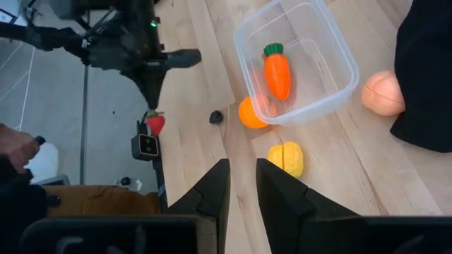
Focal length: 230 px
<question>Before I go further, how long is the orange carrot at (277, 70) in millimeters? Roughly is fine. Leave out the unit.</question>
<answer>89</answer>
<question>how wide is the orange carrot at (277, 70), more than 20mm? Reply YES or NO.</question>
<answer>YES.</answer>
<question>What is the distance between the camera and the orange carrot at (277, 70) in millimeters? Roughly is fine. Leave out the unit.</question>
<answer>342</answer>
